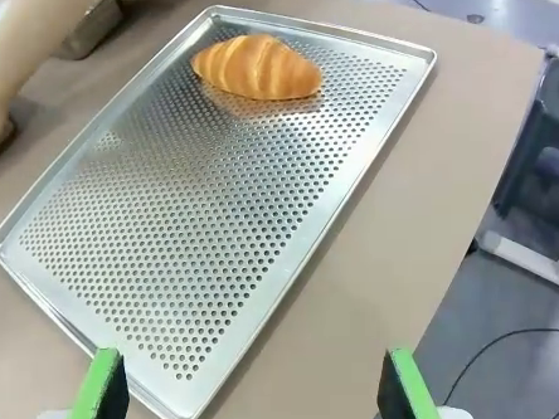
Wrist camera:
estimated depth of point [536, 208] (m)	1.241
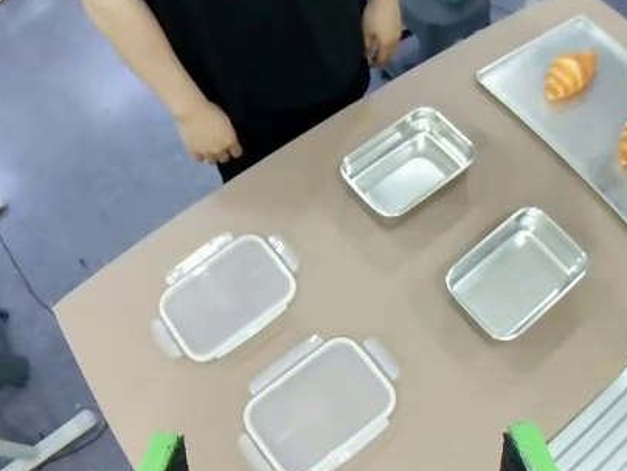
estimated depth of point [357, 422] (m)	0.709
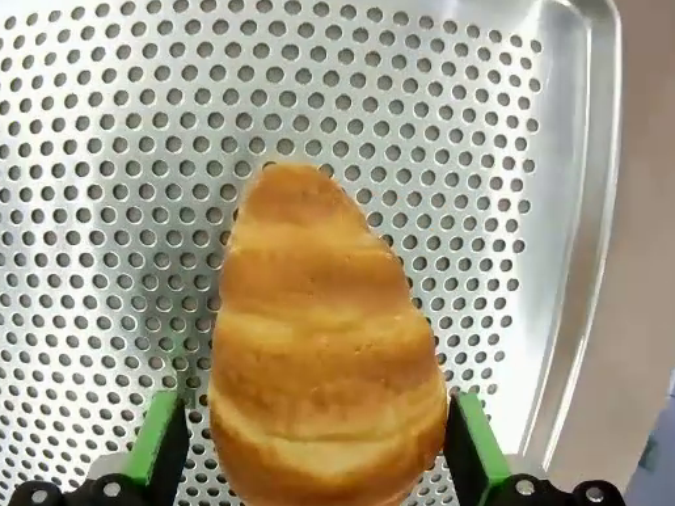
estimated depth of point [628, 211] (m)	0.163
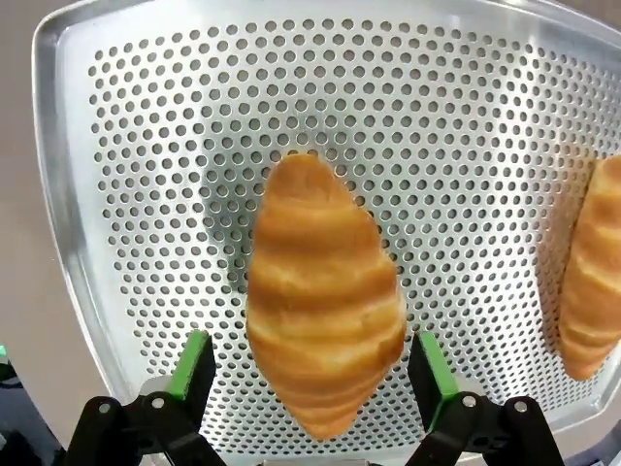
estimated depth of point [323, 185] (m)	0.124
